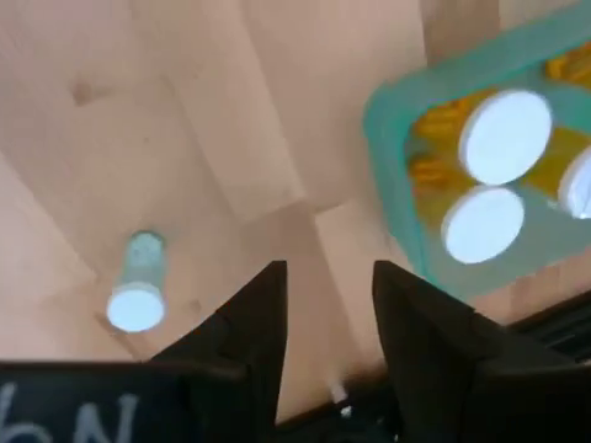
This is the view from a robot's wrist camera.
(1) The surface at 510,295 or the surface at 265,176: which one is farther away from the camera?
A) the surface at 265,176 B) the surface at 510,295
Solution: B
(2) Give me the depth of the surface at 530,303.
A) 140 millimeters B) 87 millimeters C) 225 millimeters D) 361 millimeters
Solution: D
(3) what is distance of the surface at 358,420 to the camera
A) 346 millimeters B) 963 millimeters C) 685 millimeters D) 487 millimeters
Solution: A
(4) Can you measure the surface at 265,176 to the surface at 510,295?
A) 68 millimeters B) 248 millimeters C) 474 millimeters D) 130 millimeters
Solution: B
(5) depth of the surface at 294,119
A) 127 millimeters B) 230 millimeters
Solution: B
